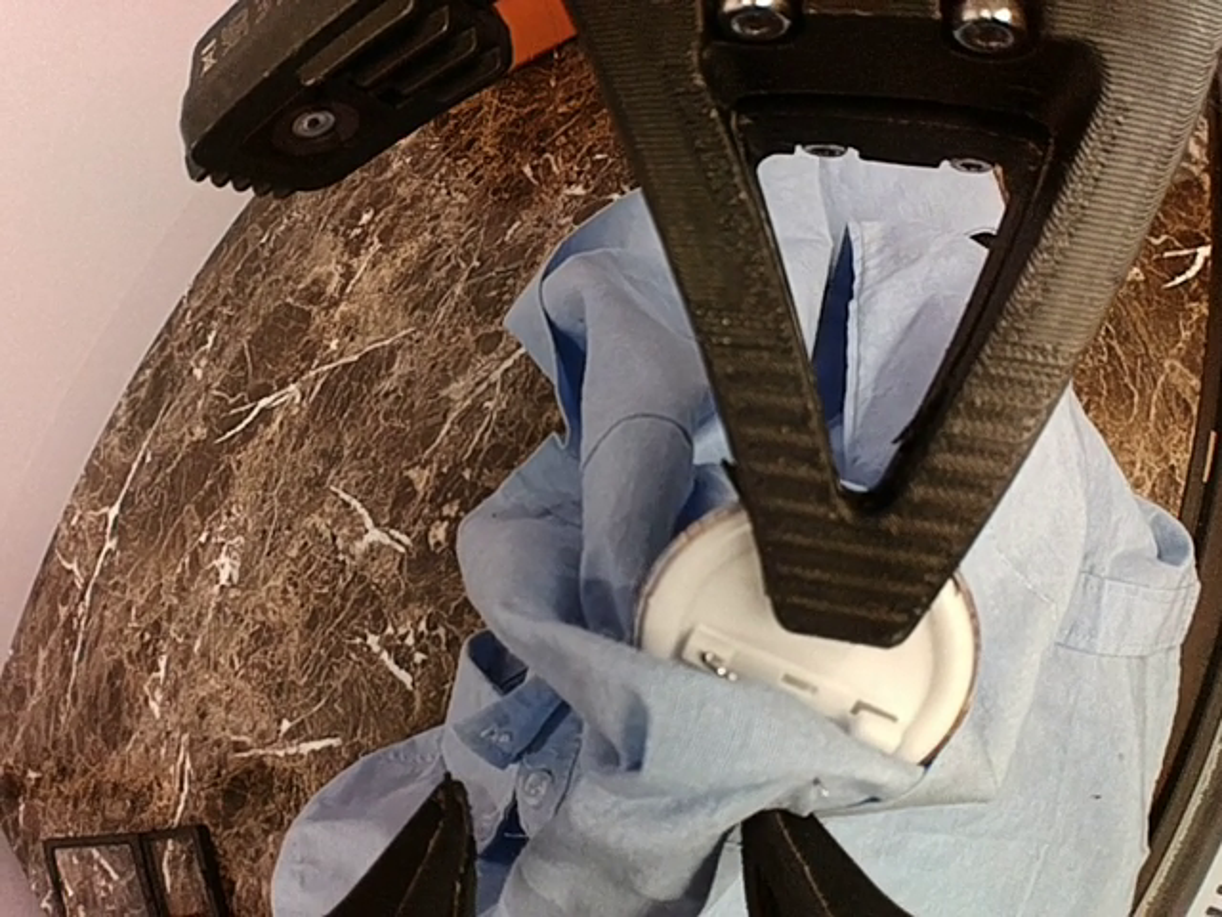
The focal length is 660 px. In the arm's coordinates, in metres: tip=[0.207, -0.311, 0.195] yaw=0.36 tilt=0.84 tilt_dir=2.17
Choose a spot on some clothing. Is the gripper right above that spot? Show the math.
Clothing: pixel (604, 753)
Spot straight below the gripper: (610, 807)
Gap right in the picture ≈ 0.004 m
Gap up in the picture ≈ 0.009 m
Picture right, in the arm's axes = (cos(yaw), sin(yaw)) = (cos(0.36), sin(0.36)) = (0.936, 0.352)
Picture up, in the arm's axes = (-sin(yaw), cos(yaw)) = (-0.352, 0.936)
Move = gap right * picture right + gap up * picture up = 0.004 * (0.936, 0.352) + 0.009 * (-0.352, 0.936) = (0.001, 0.010) m
Goal = tip + move = (0.207, -0.311) + (0.001, 0.010) = (0.208, -0.301) m
Length of the move = sqrt(0.001^2 + 0.010^2) = 0.010 m
Lined up (within 0.02 m)? 0.010 < 0.02, so yes
